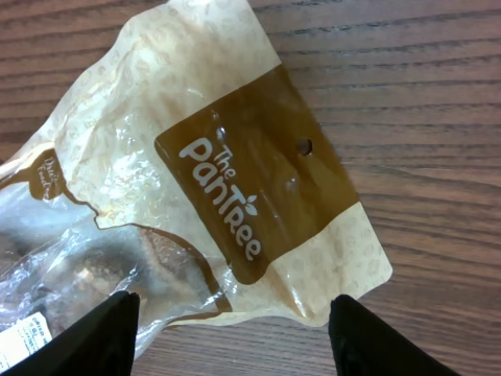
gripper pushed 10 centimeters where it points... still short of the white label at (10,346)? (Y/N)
N
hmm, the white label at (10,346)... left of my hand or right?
Should be left.
